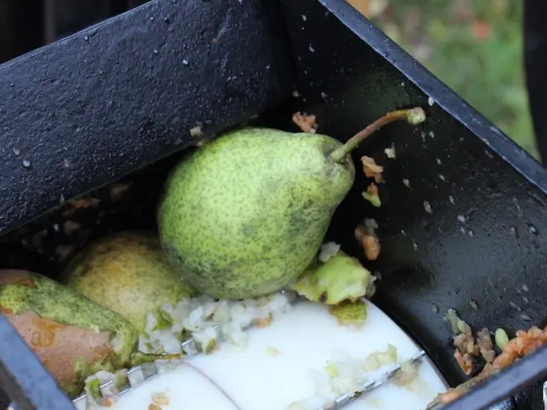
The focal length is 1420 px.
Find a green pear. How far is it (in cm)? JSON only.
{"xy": [256, 205], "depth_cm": 59.9}
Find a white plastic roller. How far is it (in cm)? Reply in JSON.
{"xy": [252, 405], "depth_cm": 59.3}
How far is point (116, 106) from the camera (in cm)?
59.1
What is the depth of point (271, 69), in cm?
62.8
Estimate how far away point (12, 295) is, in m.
0.602
